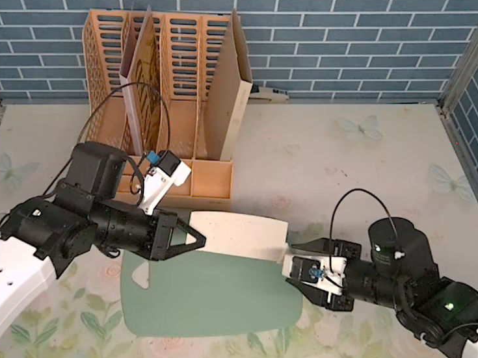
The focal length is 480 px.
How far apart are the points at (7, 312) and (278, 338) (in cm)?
54.2
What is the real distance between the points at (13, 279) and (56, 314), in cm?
45.3
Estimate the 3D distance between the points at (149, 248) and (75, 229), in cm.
11.8
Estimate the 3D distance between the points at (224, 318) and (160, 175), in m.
0.366
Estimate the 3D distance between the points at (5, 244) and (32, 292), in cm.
5.7
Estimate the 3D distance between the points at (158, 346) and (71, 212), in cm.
40.5
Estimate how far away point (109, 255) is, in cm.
65.2
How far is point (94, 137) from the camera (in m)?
1.117
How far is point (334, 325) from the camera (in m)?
0.876
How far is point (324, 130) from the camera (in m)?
1.187
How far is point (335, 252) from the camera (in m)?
0.702
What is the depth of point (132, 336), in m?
0.860
